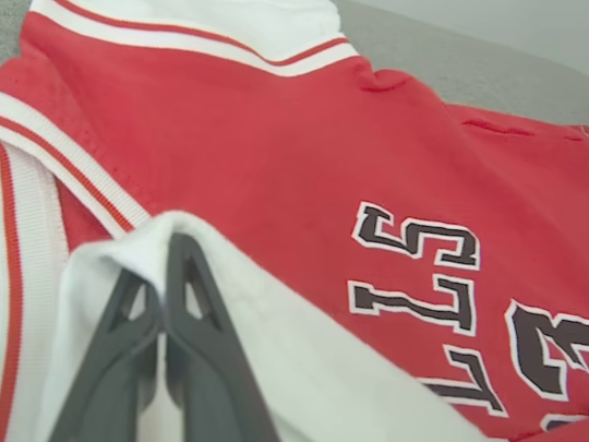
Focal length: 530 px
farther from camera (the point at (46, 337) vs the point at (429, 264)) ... The point at (429, 264)
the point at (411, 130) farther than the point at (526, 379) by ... 4.2 centimeters
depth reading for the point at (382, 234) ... 21.6 centimeters
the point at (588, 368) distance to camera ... 24.5 centimeters
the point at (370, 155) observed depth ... 23.6 centimeters
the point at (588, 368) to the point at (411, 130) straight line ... 12.3 centimeters
